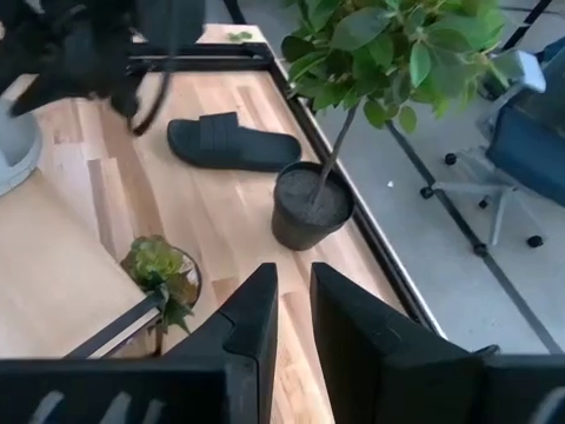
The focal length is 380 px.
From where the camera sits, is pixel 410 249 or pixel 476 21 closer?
pixel 476 21

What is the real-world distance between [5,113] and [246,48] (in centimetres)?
63.6

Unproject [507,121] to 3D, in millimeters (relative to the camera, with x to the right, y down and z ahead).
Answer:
(1154, -463, 2012)

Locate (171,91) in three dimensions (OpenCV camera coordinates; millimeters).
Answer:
(-228, -246, 766)

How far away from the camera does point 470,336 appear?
72.00 inches

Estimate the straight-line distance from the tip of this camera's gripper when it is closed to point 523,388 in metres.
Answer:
0.08

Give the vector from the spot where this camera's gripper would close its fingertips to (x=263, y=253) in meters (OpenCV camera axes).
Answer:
(-0.037, 0.048, 0.500)

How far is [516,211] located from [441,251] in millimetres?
761

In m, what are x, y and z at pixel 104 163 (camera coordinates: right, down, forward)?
(-0.297, -0.081, 0.617)

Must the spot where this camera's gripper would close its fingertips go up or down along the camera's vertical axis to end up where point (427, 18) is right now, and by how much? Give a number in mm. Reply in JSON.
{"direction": "up", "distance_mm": 168}

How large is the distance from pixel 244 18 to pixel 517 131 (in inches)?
78.12

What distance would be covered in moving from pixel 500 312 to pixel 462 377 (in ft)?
7.40

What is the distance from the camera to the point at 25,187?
0.39 metres

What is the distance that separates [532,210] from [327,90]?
2.67 m

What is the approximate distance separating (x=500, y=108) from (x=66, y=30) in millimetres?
2197

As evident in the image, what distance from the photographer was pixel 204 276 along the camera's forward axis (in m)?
0.56

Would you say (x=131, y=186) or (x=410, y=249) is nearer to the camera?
(x=131, y=186)

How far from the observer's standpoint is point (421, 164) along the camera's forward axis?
8.143 ft

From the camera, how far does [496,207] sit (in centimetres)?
223.0

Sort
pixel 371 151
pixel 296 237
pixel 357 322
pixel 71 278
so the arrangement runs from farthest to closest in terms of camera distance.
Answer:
pixel 371 151
pixel 296 237
pixel 71 278
pixel 357 322

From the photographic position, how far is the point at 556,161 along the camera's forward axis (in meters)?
1.92

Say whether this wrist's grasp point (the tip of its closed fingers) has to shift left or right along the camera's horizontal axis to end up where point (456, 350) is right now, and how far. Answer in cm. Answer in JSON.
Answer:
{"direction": "right", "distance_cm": 2.3}

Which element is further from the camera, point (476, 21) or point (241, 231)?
point (241, 231)

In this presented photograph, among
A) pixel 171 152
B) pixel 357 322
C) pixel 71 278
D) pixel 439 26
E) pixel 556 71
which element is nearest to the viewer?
pixel 357 322

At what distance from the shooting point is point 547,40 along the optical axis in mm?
3699

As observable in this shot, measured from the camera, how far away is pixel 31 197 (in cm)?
39.0

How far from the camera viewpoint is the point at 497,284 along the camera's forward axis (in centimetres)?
206.4
